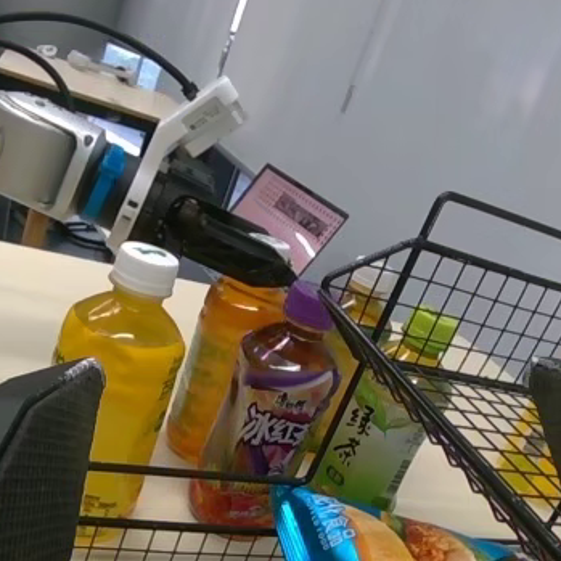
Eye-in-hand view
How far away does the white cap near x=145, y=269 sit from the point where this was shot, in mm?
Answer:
289 millimetres
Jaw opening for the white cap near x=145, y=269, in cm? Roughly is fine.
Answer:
3 centimetres
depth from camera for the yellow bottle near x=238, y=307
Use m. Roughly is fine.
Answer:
0.37 metres
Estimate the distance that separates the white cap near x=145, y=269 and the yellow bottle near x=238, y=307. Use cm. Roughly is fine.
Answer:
9 centimetres
